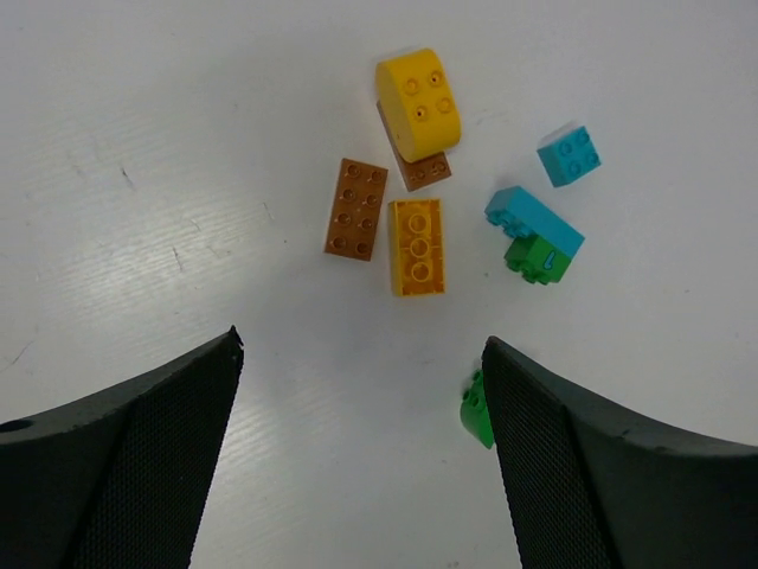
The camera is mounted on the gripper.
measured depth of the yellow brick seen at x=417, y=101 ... 0.272 meters
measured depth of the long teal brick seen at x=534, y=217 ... 0.313 meters
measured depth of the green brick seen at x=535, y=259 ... 0.316 meters
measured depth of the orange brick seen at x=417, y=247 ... 0.318 meters
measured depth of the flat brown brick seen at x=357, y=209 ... 0.308 meters
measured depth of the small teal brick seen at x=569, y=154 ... 0.326 meters
